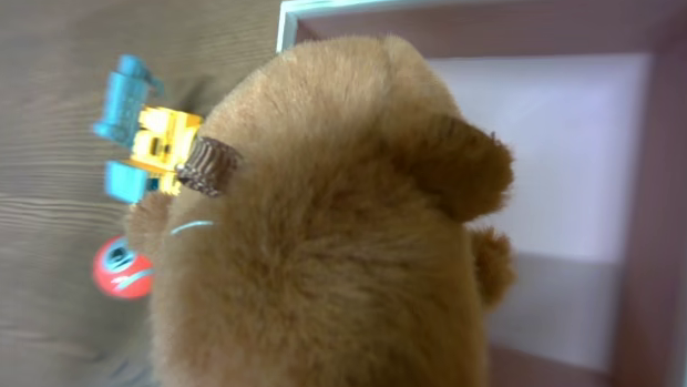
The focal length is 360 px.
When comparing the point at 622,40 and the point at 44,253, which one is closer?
the point at 622,40

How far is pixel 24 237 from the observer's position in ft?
1.415

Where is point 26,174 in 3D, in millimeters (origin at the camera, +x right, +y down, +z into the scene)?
(-391, -23, 432)

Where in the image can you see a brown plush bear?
(341, 238)

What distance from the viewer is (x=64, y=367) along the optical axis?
0.401 metres

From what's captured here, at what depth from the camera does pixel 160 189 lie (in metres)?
0.287

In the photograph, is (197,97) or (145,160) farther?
(197,97)

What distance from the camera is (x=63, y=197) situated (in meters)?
0.404

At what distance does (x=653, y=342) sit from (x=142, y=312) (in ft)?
1.303

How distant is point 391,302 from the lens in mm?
61

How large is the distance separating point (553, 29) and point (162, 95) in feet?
1.087

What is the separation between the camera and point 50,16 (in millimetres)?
417

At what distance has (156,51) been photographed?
0.354 m

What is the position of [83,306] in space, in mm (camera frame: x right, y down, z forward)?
(-287, 125, 390)

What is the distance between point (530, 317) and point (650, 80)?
0.516 feet

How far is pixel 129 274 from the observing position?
29.7cm

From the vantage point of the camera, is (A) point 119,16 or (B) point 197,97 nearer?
(B) point 197,97

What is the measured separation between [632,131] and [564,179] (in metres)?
0.045
